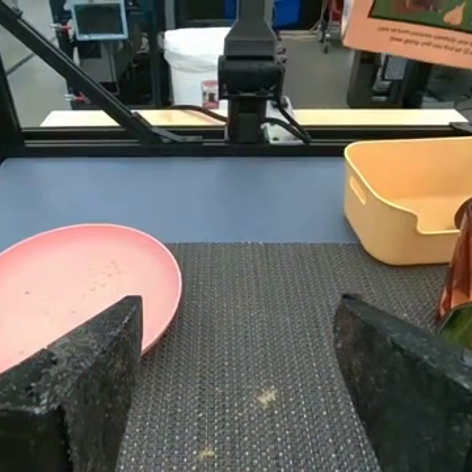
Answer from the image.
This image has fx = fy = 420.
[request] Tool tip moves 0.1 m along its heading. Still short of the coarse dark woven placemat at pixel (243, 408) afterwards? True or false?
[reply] True
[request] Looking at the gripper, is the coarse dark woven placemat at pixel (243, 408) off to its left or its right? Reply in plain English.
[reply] Horizontally, the coarse dark woven placemat at pixel (243, 408) is offset from the gripper to the right.
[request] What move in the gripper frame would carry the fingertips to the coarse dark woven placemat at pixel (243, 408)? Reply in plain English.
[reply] The hand-frame displacement from the fingertips to the coarse dark woven placemat at pixel (243, 408) is 0.025 m right, 0.172 m down and 0.152 m forward.
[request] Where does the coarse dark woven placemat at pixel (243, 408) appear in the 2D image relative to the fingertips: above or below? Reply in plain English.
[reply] The coarse dark woven placemat at pixel (243, 408) appears below the fingertips in the 2D image.
